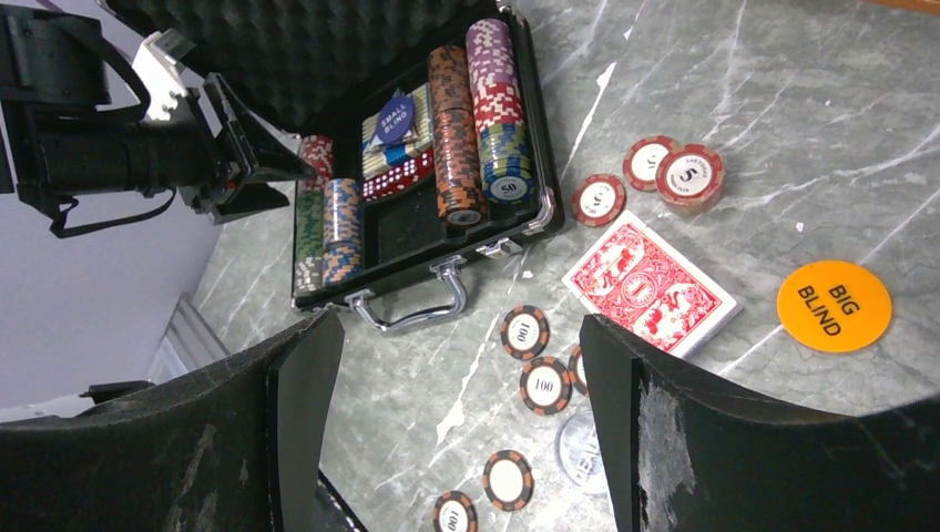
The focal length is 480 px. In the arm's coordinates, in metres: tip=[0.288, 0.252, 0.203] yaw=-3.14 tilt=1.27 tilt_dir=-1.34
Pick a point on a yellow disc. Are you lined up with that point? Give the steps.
Yellow disc: pixel (834, 299)
Where the gripper would land, going straight down: (652, 375)
Error right in the image ≈ 0.100 m
Error up in the image ≈ 0.033 m
Image right, in the arm's axes = (cos(yaw), sin(yaw)) = (cos(-3.14), sin(-3.14)) = (-1.000, -0.002)
Image up, in the arm's axes = (-sin(yaw), cos(yaw)) = (0.002, -1.000)
Move = error right × image right + error up × image up = 0.100 × (-1.000, -0.002) + 0.033 × (0.002, -1.000) = (-0.100, -0.033) m
New position = tip + move = (0.288, 0.252) + (-0.100, -0.033) = (0.188, 0.219) m
Distance to move = √((-0.100)² + (-0.033)²) = 0.105 m
Lined up (within 0.02 m)? 0.105 ≥ 0.02, so no
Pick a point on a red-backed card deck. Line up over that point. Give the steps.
Red-backed card deck: pixel (634, 282)
Where the gripper would land, going straight down: (652, 375)
Error right in the image ≈ 0.001 m
Error up in the image ≈ 0.055 m
Image right, in the arm's axes = (cos(yaw), sin(yaw)) = (cos(-3.14), sin(-3.14)) = (-1.000, -0.002)
Image up, in the arm's axes = (-sin(yaw), cos(yaw)) = (0.002, -1.000)
Move = error right × image right + error up × image up = 0.001 × (-1.000, -0.002) + 0.055 × (0.002, -1.000) = (-0.001, -0.055) m
New position = tip + move = (0.288, 0.252) + (-0.001, -0.055) = (0.287, 0.197) m
Distance to move = √((-0.001)² + (-0.055)²) = 0.055 m
Already lined up (within 0.02 m)? 0.055 ≥ 0.02, so no
